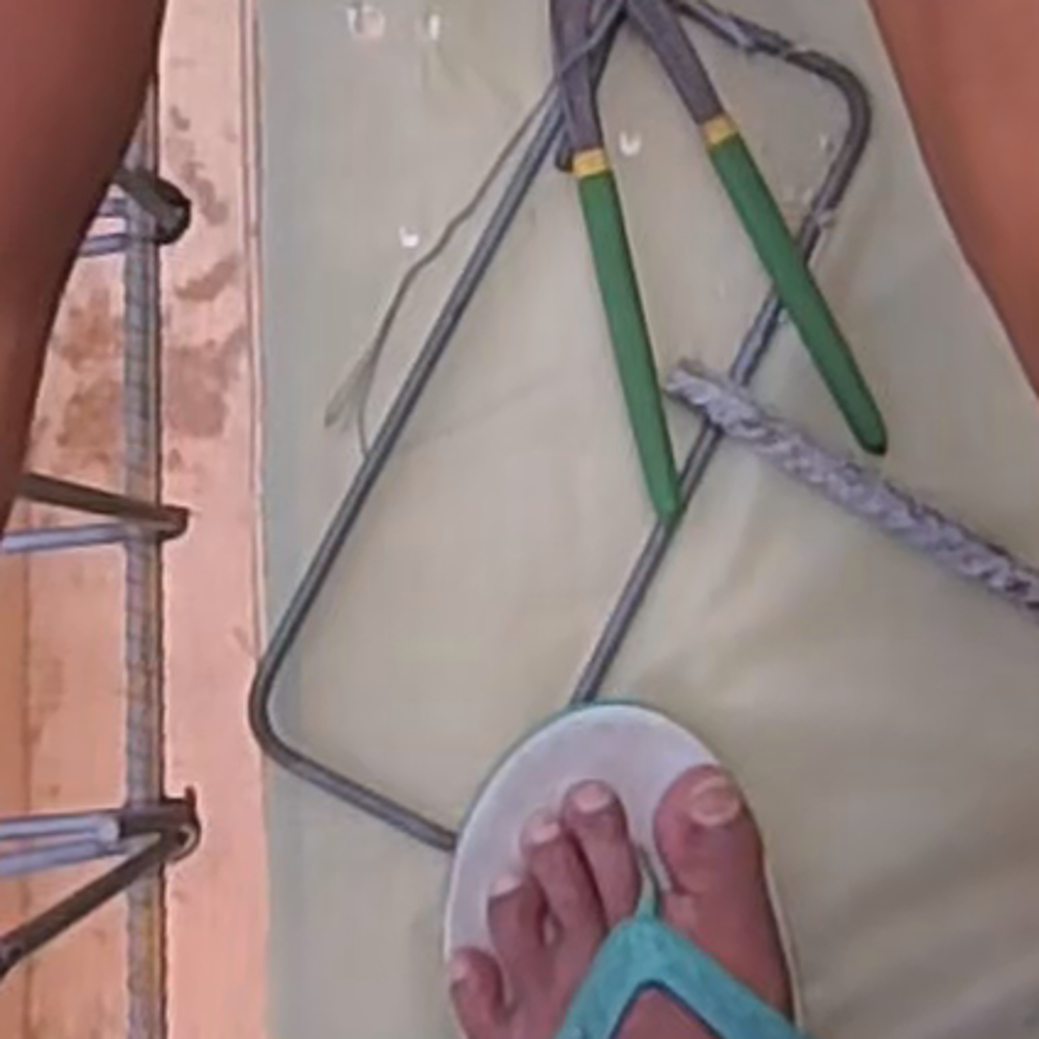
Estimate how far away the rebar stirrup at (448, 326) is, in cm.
58.3
